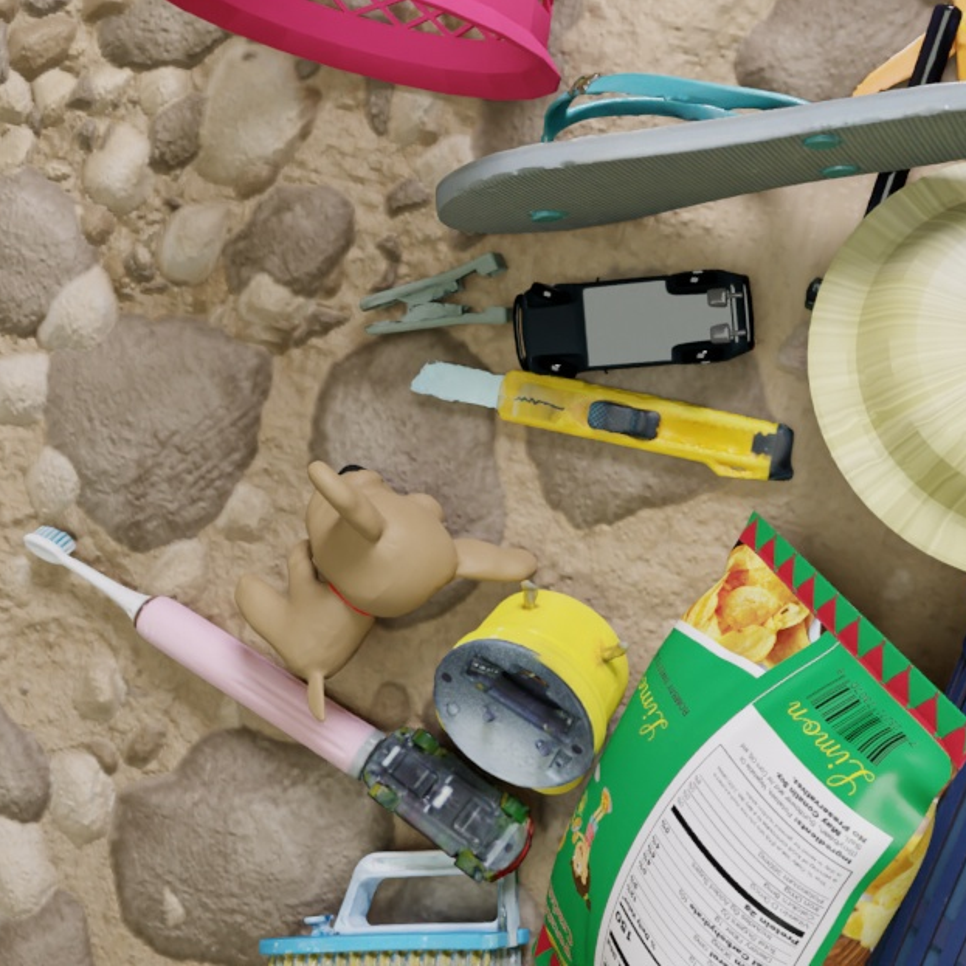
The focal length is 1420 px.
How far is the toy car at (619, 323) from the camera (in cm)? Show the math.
Edges: (514, 333), (753, 313)
True span parallel to the image plane ≈ 11.1 cm
Span in the image = √((753 - 514)² + (333 - 313)²) = 240 px
Distance from the camera = focal length × true span / span in the image = 1420 × 11.1 / 240 = 65.7 cm
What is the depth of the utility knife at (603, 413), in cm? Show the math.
Edges: (415, 376), (790, 458)
True span parallel to the image plane ≈ 18.3 cm
Span in the image = √((790 - 415)² + (458 - 376)²) = 384 px
Distance from the camera = focal length × true span / span in the image = 1420 × 18.3 / 384 = 67.7 cm
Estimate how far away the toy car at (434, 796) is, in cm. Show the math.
Edges: (373, 747), (523, 859)
True span parallel to the image plane ≈ 9.1 cm
Span in the image = √((523 - 373)² + (859 - 747)²) = 187 px
Distance from the camera = focal length × true span / span in the image = 1420 × 9.1 / 187 = 69.1 cm
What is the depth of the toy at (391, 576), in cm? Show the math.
Edges: (309, 711), (536, 556)
True span parallel to the image plane ≈ 13.0 cm
Span in the image = √((536 - 309)² + (711 - 556)²) = 275 px
Distance from the camera = focal length × true span / span in the image = 1420 × 13.0 / 275 = 67.1 cm
